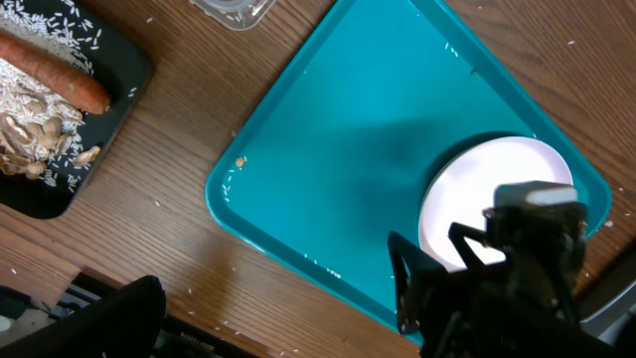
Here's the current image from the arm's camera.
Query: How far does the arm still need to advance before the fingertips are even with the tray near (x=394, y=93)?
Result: about 26.0 centimeters
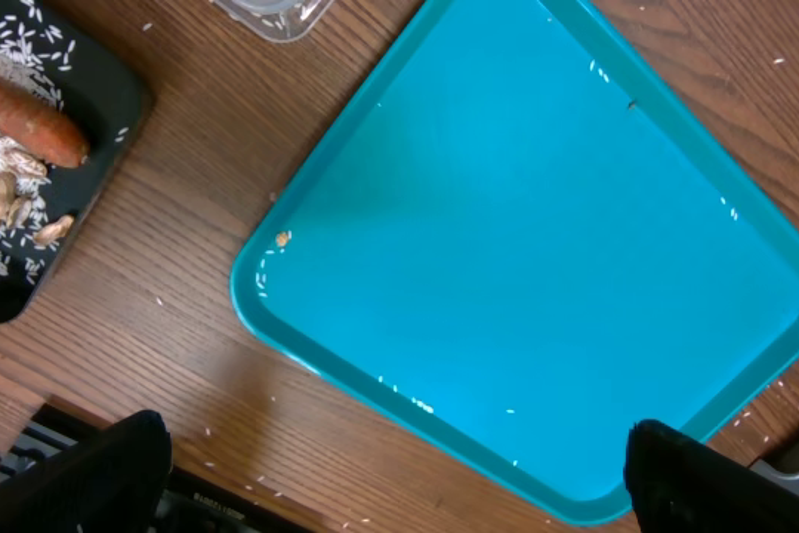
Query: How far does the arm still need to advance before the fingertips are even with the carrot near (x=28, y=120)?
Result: about 19.5 centimeters
